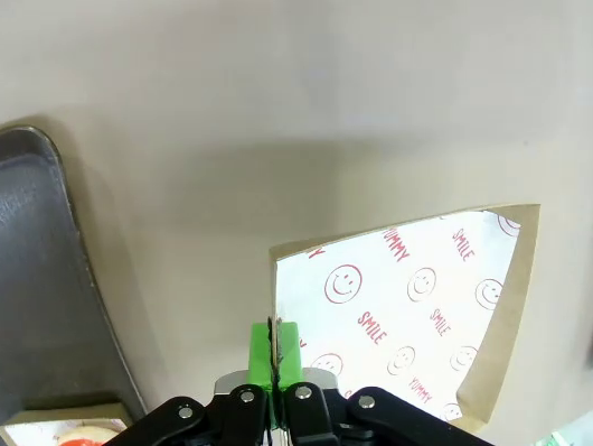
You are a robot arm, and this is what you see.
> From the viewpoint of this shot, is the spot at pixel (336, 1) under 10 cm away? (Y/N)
N
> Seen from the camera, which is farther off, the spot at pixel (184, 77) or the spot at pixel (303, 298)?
The spot at pixel (184, 77)
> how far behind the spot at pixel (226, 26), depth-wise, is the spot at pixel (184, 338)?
Around 6.2 cm
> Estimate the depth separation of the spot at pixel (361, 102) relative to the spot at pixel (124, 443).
Around 17.4 cm
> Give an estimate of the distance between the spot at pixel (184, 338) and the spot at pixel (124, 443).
Around 21.5 cm
